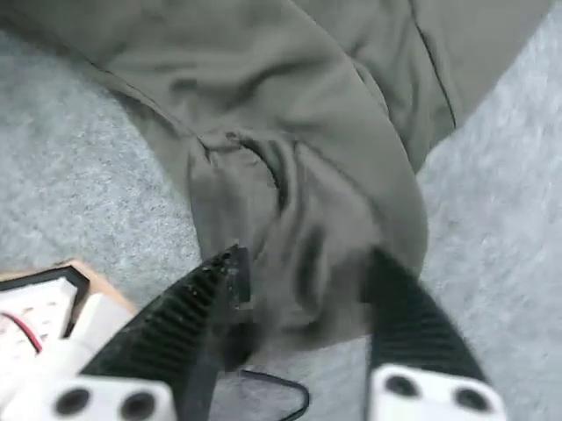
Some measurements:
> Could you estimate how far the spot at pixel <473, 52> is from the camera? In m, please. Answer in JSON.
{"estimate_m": 0.218}
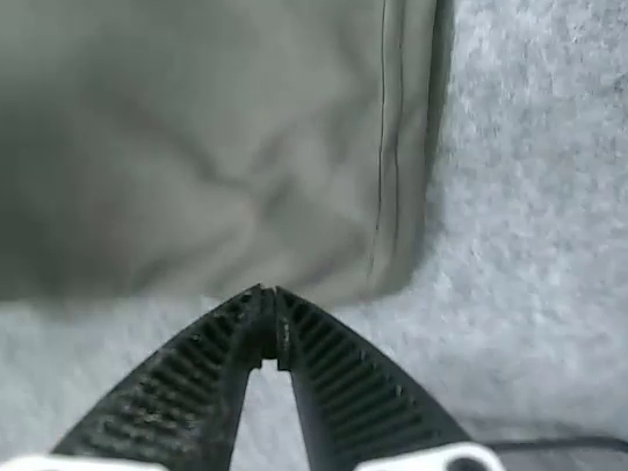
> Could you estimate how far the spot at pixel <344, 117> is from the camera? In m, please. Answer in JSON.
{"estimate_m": 0.188}
